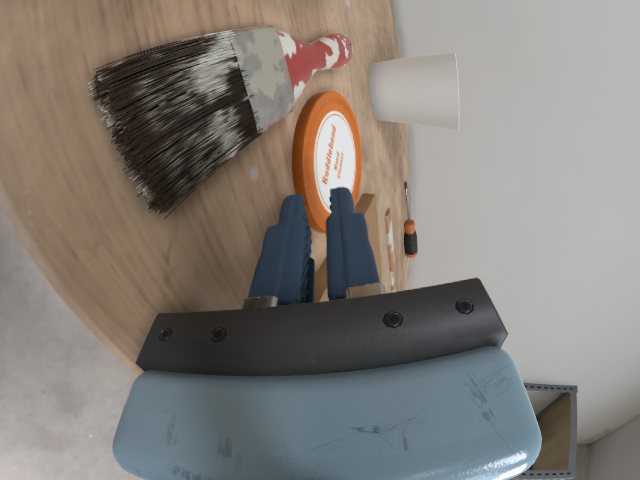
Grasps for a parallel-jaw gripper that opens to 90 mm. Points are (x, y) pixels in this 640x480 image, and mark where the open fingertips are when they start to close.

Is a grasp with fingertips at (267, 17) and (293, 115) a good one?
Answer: Yes

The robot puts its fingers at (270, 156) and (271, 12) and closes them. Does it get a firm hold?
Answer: Yes

